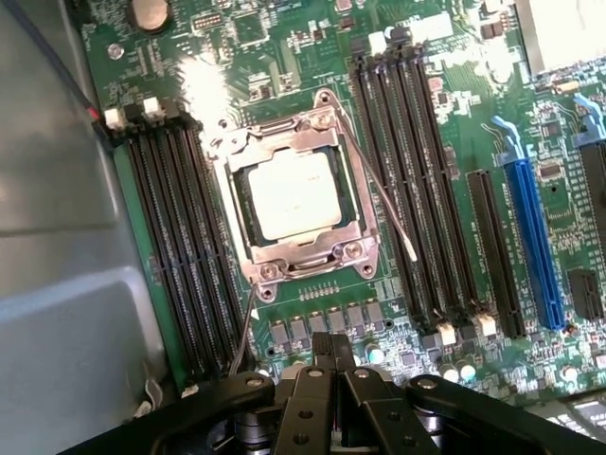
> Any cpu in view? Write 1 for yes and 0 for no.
1
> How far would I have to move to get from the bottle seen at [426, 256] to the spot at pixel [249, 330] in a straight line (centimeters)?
I'd need a view that shows the bottle, and this one doesn't.
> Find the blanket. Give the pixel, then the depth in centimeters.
I'd need a view that shows the blanket, and this one doesn't.
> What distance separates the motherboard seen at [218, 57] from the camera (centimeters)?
Somewhere near 19.7 cm.
